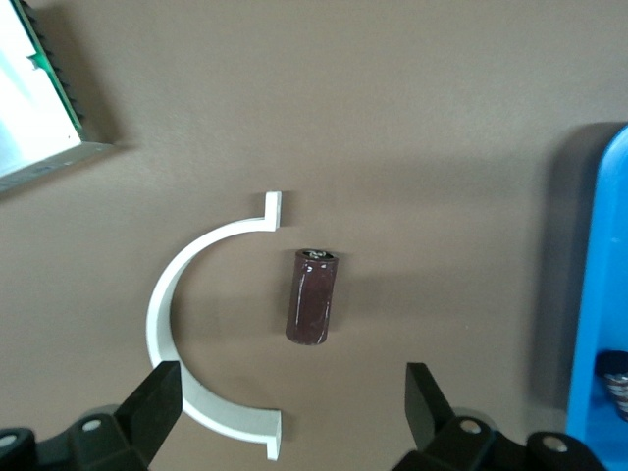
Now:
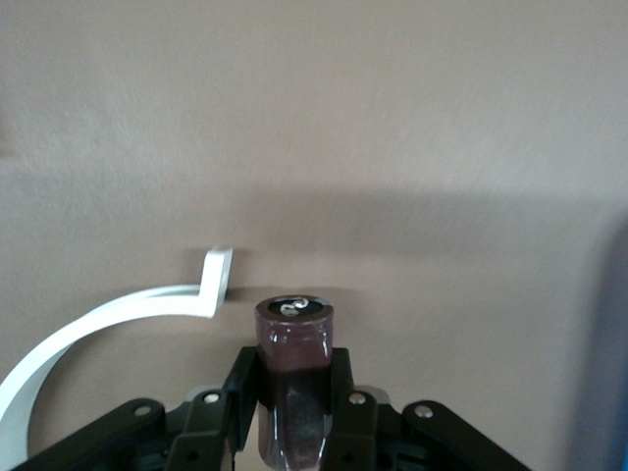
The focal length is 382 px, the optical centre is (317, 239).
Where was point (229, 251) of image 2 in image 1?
[279, 192]
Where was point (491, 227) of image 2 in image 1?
[458, 158]
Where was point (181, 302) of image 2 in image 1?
[254, 224]
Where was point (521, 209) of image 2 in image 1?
[480, 143]
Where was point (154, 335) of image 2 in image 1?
[238, 252]
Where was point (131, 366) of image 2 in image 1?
[226, 274]
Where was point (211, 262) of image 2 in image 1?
[270, 196]
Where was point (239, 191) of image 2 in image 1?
[282, 153]
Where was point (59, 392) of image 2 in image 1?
[184, 293]
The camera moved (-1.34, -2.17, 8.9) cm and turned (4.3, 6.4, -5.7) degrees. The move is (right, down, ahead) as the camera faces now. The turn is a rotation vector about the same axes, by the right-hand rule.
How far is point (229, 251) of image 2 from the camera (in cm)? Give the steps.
Same point in image 1: (279, 192)
Lens distortion: small
Without the rotation = (279, 192) rotated by (-4.3, -6.4, 5.7) degrees = (239, 215)
Parallax in y = 215 − 251 = -36 px
Pixels from centre = 215 − 239 = -24 px
Depth = (focal length × move down − pixels from centre × move ahead) ÷ parallax = (382 × (-2.17) − (-24) × 8.9) ÷ (-36) = (-828.94 − (-213.6)) ÷ (-36) = -615.34 ÷ (-36) = 17.1 cm
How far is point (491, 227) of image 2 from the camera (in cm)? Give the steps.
Same point in image 1: (458, 158)
Lens distortion: small
Without the rotation = (458, 158) rotated by (-4.3, -6.4, 5.7) degrees = (416, 201)
Parallax in x = 416 − 491 = -75 px
Pixels from centre = 416 − 317 = 99 px
Depth = (focal length × move right − pixels from centre × move ahead) ÷ parallax = (382 × (-1.34) − 99 × 8.9) ÷ (-75) = (-511.88 − 881.1) ÷ (-75) = -1392.98 ÷ (-75) = 18.6 cm
